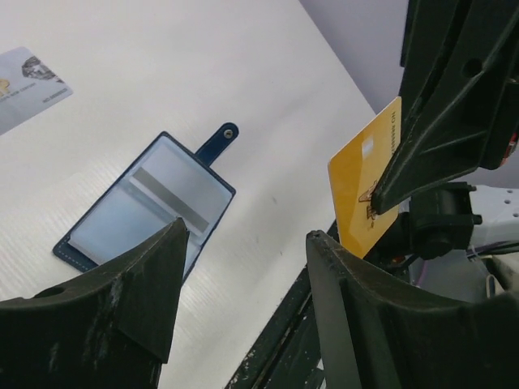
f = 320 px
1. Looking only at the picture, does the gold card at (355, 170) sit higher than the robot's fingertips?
yes
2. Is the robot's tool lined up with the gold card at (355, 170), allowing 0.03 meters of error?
no
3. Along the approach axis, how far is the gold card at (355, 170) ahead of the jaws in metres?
0.019
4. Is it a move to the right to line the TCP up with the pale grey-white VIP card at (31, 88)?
no
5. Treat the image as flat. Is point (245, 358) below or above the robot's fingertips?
below
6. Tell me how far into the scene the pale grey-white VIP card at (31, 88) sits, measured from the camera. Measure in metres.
0.269
